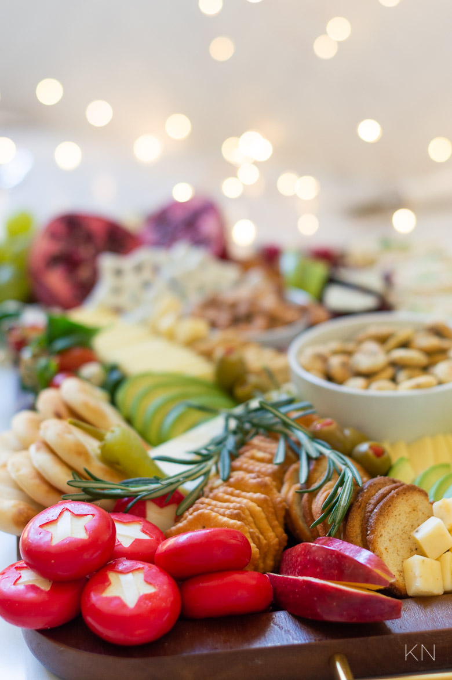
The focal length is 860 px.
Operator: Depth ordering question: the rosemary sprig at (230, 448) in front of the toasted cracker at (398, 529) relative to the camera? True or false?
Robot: False
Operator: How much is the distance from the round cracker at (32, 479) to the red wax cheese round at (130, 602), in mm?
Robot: Around 111mm
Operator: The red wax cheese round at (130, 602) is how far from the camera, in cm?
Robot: Around 37.2cm
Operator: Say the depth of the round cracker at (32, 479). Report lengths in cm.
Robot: Around 45.5cm
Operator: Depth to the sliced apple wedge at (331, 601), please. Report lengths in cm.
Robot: Around 37.7cm
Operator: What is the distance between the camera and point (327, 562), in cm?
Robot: Around 39.1cm
